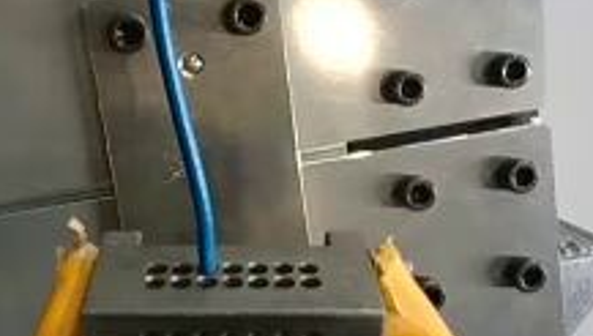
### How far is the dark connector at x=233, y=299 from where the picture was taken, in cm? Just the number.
11.2

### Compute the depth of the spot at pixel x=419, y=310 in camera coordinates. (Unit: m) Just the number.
0.121

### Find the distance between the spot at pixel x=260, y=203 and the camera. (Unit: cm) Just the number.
22.1

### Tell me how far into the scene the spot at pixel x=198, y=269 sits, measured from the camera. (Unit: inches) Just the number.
4.7

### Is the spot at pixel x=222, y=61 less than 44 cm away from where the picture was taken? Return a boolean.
true

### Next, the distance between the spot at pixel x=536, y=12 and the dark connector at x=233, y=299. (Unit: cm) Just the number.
15.6

